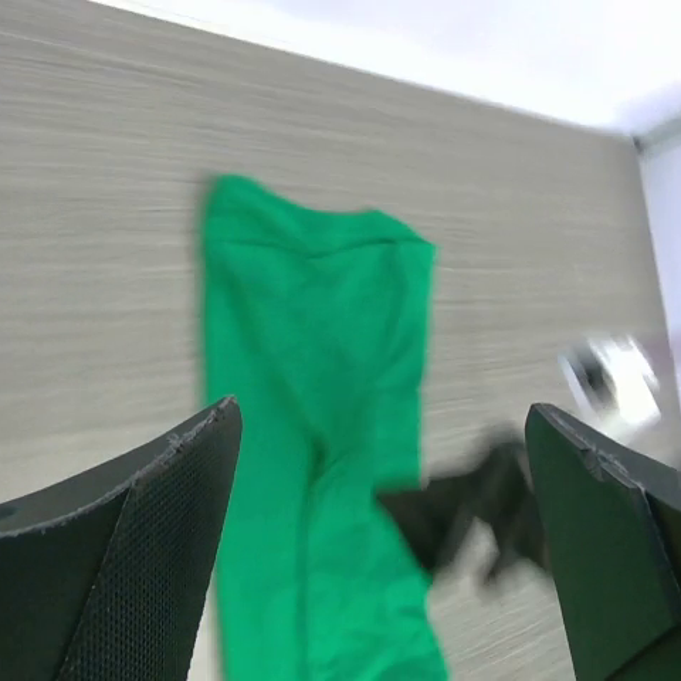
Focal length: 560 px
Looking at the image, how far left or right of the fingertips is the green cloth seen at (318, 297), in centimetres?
left: 6.4 cm
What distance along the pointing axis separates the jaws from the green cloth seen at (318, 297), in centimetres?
roughly 25.3 cm
